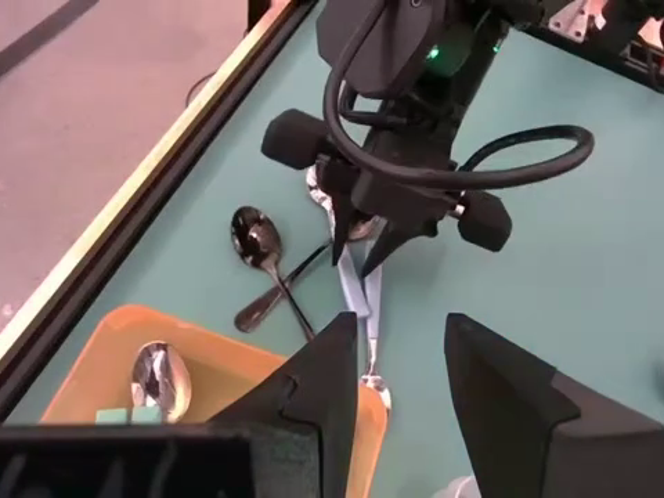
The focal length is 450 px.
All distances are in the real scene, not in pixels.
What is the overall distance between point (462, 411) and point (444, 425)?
0.280m

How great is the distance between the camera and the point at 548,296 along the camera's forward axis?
0.407 m

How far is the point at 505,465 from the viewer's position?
0.230ft

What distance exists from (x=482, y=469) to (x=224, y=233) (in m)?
0.337

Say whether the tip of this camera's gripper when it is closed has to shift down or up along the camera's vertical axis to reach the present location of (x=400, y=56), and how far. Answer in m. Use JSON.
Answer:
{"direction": "up", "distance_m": 0.113}

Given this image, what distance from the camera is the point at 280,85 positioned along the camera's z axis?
47.6 cm

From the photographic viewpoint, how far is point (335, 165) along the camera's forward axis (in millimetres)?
314

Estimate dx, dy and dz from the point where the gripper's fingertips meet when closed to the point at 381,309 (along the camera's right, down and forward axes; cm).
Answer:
(2.4, 3.1, 27.1)

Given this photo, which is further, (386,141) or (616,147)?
(616,147)

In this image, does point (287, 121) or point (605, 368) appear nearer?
point (287, 121)

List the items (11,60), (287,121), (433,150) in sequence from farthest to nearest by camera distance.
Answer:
(11,60)
(287,121)
(433,150)

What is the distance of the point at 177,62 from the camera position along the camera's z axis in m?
1.588

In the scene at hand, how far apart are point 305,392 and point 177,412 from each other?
278 millimetres

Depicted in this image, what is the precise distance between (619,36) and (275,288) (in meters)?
0.544

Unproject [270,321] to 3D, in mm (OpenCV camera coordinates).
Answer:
(-48, 58, 361)

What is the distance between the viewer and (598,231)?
1.477 ft

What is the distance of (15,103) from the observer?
4.675 feet

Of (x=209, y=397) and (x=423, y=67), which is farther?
(x=209, y=397)

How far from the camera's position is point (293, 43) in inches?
19.95

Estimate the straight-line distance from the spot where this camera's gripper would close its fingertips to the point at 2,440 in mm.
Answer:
84

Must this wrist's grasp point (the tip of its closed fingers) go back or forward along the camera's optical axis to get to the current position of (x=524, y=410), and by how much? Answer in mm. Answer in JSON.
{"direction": "back", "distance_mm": 45}

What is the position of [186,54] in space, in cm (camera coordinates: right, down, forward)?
(-50.9, -68.1, 161.0)

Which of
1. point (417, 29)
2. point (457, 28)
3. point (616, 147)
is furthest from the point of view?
point (616, 147)

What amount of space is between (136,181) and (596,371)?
43.0 centimetres

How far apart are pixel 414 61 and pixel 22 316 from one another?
1.018 ft

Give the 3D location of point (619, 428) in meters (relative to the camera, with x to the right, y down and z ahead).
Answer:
(0.036, 0.022, 0.053)

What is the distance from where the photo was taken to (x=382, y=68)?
220 mm
